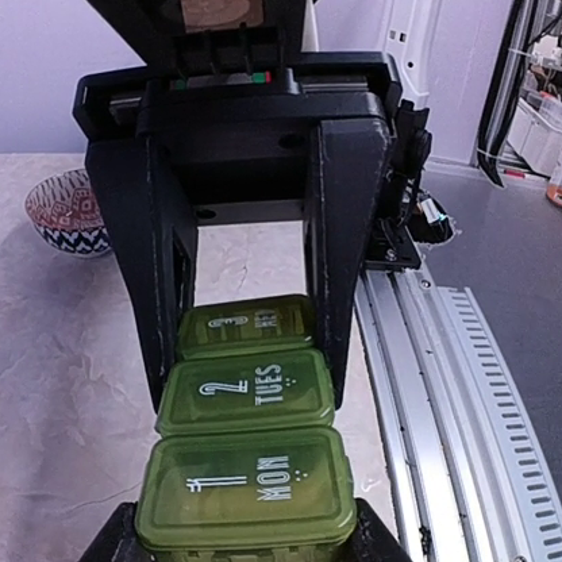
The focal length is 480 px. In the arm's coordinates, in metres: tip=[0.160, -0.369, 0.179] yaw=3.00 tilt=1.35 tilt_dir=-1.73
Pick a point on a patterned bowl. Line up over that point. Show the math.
Patterned bowl: pixel (61, 204)
Spot straight below the gripper: (240, 523)
Gap right in the picture: about -0.169 m
Gap up in the picture: about 0.373 m
Picture right, in the arm's axes = (cos(yaw), sin(yaw)) = (cos(3.00), sin(3.00)) = (-0.990, 0.141)
Picture up, in the arm's axes = (-sin(yaw), cos(yaw)) = (-0.141, -0.990)
Move = gap right * picture right + gap up * picture up = -0.169 * (-0.990, 0.141) + 0.373 * (-0.141, -0.990) = (0.115, -0.393) m
Target = tip + move = (0.160, -0.369) + (0.115, -0.393) = (0.275, -0.762) m
Distance to move = sqrt(0.115^2 + (-0.393)^2) = 0.409 m
Lined up to begin with (within 0.02 m)? 0.409 >= 0.02, so no
